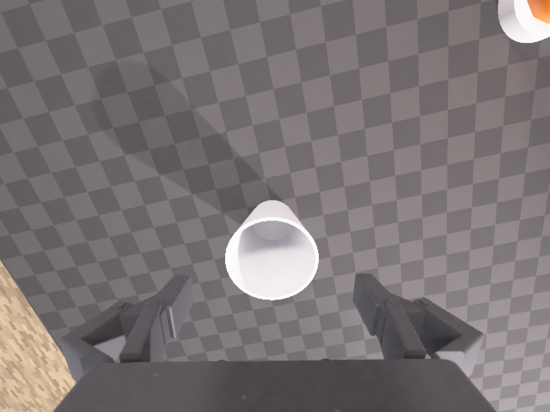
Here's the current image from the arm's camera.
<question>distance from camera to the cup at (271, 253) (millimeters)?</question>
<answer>288</answer>
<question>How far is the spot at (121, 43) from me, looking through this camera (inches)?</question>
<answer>9.8</answer>
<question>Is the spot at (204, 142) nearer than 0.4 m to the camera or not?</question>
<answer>yes</answer>
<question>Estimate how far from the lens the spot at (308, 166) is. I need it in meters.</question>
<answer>0.291</answer>
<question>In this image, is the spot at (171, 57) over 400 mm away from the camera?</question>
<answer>no</answer>
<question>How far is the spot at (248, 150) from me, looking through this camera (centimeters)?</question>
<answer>28.5</answer>
